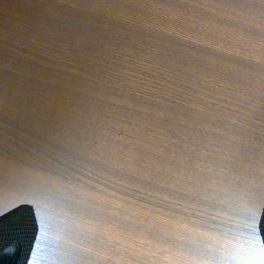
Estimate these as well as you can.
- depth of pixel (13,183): 420 mm
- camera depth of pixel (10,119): 420 mm
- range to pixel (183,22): 376 mm
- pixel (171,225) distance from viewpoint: 379 mm
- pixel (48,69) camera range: 410 mm
